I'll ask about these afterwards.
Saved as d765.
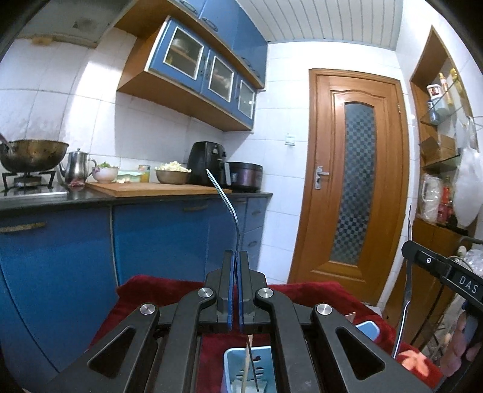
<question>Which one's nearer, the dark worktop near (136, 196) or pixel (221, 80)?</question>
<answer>That would be the dark worktop near (136, 196).</answer>
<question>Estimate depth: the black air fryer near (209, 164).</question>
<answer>It's about 109.2cm away.</answer>
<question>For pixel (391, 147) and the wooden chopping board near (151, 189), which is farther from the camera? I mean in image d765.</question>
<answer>Probably pixel (391, 147).</answer>
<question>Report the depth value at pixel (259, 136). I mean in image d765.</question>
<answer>About 152.0cm from the camera.</answer>
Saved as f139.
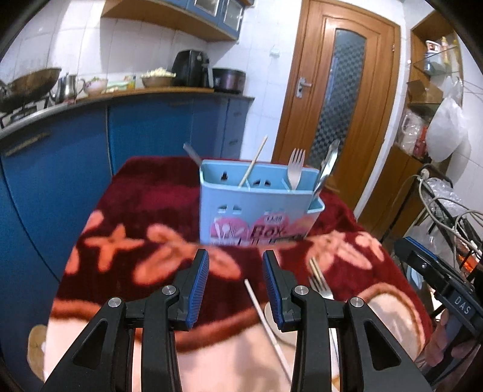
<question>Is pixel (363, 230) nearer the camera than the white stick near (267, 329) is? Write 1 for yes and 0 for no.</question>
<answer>0</answer>
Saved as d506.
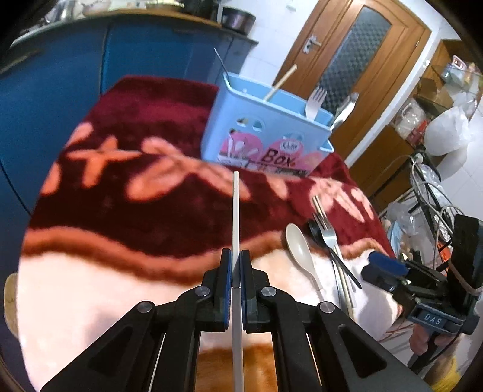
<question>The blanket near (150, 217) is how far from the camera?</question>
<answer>Its depth is about 15.9cm.</answer>
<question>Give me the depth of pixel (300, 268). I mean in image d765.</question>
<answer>142.3cm or so.</answer>
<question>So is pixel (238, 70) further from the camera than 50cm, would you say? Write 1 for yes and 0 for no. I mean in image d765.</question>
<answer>1</answer>
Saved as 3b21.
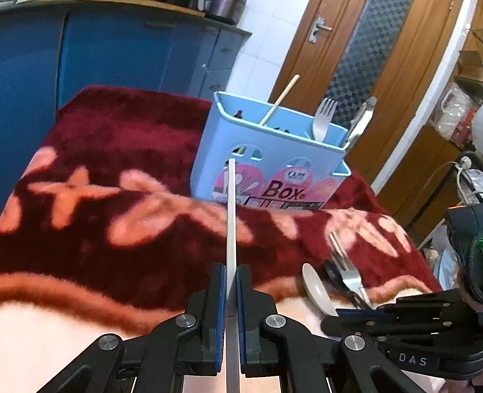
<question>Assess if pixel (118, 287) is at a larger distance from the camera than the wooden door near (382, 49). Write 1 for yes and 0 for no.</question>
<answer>0</answer>
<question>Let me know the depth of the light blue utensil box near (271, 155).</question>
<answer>Somewhere near 24.8cm.</answer>
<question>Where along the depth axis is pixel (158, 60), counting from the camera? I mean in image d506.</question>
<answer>About 49.9cm from the camera.</answer>
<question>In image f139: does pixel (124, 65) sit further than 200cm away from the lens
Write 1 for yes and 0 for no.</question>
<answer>0</answer>
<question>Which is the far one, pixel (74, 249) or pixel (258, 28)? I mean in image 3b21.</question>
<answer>Looks like pixel (258, 28).</answer>
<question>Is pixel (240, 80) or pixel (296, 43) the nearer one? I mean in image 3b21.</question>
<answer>Should be pixel (296, 43).</answer>
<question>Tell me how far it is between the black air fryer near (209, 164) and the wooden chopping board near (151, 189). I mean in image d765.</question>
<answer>Estimated: 58.7cm.</answer>
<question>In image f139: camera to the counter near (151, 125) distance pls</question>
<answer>Somewhere near 62.8cm.</answer>
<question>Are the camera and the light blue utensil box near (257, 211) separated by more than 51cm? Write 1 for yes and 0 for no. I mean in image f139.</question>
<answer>0</answer>
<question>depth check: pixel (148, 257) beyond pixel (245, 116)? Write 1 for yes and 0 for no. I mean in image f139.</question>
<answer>0</answer>
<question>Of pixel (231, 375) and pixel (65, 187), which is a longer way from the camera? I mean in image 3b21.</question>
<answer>Probably pixel (65, 187).</answer>
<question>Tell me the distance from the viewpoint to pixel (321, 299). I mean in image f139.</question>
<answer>Around 6.9cm.</answer>
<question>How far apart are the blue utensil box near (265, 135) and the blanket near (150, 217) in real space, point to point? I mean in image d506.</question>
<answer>Around 15.6cm.</answer>
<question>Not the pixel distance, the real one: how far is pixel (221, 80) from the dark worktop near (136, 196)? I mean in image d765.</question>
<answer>Approximately 99.9cm.</answer>
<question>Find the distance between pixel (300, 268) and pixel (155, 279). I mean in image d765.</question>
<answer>Best guess: 129.2cm.</answer>
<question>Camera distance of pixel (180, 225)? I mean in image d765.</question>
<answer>69.1cm or so.</answer>
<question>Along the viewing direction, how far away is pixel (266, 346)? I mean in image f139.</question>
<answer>It's 15.3cm away.</answer>
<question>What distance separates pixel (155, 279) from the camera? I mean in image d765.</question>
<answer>41.2cm.</answer>
